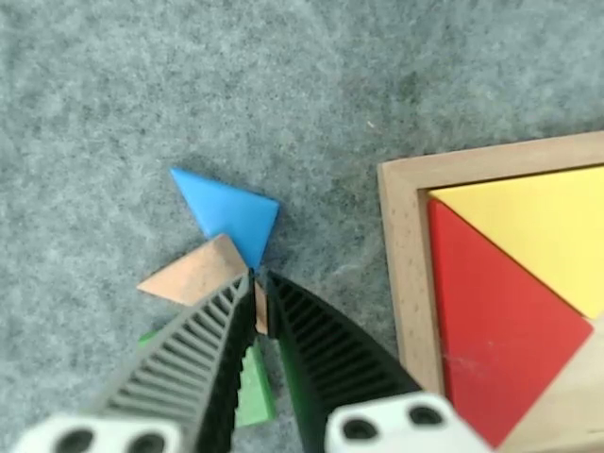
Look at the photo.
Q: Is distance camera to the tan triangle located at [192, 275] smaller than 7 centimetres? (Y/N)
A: N
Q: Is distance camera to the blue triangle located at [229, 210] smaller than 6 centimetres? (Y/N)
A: N
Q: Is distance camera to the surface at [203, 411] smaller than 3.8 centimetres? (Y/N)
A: N
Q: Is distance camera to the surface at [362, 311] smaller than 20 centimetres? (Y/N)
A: Y
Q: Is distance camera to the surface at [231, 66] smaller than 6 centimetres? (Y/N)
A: N
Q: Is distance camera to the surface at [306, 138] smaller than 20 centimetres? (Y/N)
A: Y
